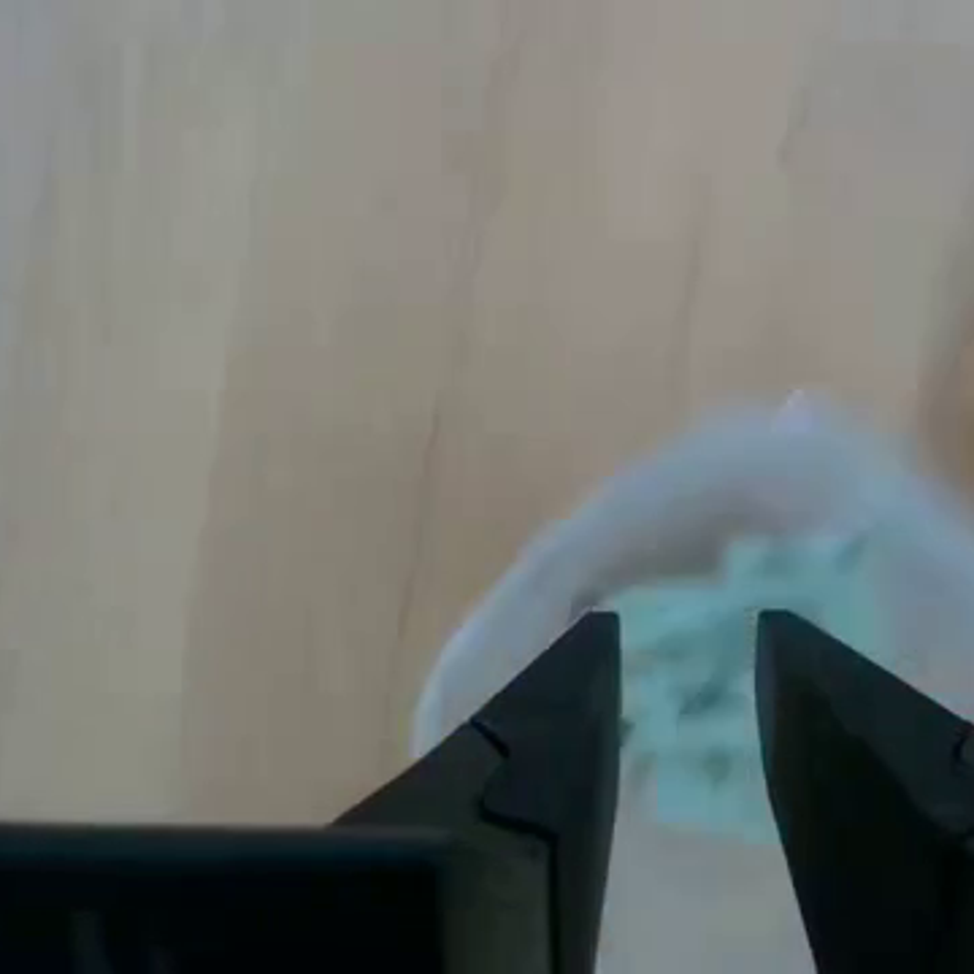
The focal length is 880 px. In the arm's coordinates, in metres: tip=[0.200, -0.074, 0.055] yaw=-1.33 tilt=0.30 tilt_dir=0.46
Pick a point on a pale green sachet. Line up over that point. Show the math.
Pale green sachet: at (772, 585)
Where the gripper would land: (654, 574)
Gap right in the picture ≈ 0.023 m
Gap up in the picture ≈ -0.002 m
Picture right, in the arm's axes = (cos(yaw), sin(yaw)) = (cos(-1.33), sin(-1.33)) = (0.238, -0.971)
Picture up, in the arm's axes = (-sin(yaw), cos(yaw)) = (0.971, 0.238)
Move = gap right × picture right + gap up × picture up = 0.023 × (0.238, -0.971) + (-0.002) × (0.971, 0.238) = (0.004, -0.023) m
Goal = tip + move = (0.200, -0.074) + (0.004, -0.023) = (0.204, -0.097) m
Length of the move = √(0.004² + (-0.023)²) = 0.023 m
Already lined up (within 0.02 m)? 0.023 ≥ 0.02, so no
